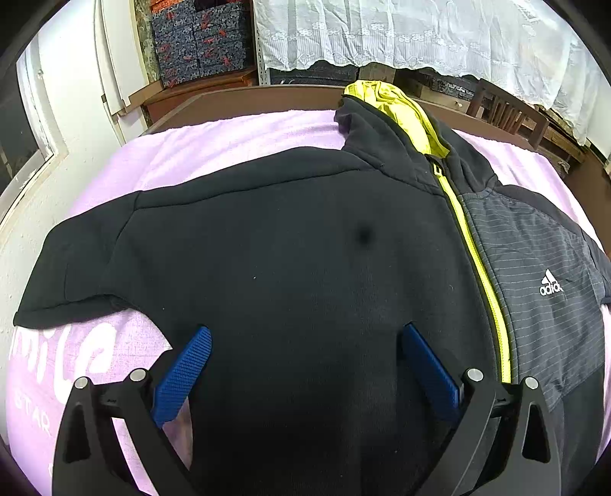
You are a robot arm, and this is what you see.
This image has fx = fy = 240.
What distance is the spot at 431,374 from the camera at? 0.076 m.
Give me the range from the camera to the spot at 304,189. 0.168 m.
Under 0.3 m from the camera, the spot at 275,205? Reply YES or NO. YES.
